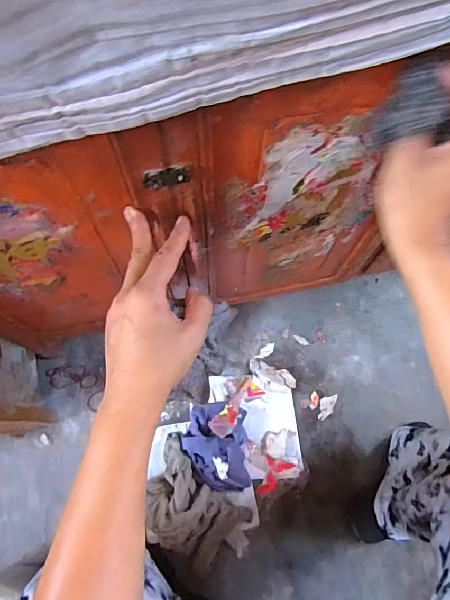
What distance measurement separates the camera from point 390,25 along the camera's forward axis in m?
0.235

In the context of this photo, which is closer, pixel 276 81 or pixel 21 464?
pixel 276 81

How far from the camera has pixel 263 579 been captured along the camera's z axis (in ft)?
2.511

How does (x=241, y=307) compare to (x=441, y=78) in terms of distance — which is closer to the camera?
(x=441, y=78)

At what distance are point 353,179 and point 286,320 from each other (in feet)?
1.771

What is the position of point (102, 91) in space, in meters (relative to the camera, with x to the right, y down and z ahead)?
(-0.073, -0.124, 0.249)

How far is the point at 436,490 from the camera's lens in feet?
1.626

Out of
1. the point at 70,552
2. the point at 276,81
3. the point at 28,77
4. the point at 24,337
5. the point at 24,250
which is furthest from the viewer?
the point at 24,337

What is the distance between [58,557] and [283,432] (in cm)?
59.5

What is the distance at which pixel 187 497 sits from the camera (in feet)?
2.497

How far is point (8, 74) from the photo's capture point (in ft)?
0.760

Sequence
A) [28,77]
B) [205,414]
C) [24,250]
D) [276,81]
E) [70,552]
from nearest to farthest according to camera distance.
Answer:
1. [28,77]
2. [276,81]
3. [70,552]
4. [24,250]
5. [205,414]

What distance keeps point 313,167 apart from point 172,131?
15.2cm

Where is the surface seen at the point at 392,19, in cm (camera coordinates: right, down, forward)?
(9.5, -15.9, 23.2)

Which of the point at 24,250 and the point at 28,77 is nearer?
the point at 28,77

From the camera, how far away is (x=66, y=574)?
29.7 cm

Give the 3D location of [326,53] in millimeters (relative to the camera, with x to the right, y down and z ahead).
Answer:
(61, -147, 246)

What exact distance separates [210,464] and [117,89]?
2.256 ft

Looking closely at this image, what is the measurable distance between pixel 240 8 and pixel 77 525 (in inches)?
13.60

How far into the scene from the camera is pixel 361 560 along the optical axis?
0.776 metres

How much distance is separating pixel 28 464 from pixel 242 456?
418 mm

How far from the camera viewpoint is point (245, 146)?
35.0 cm

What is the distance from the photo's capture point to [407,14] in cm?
23.0
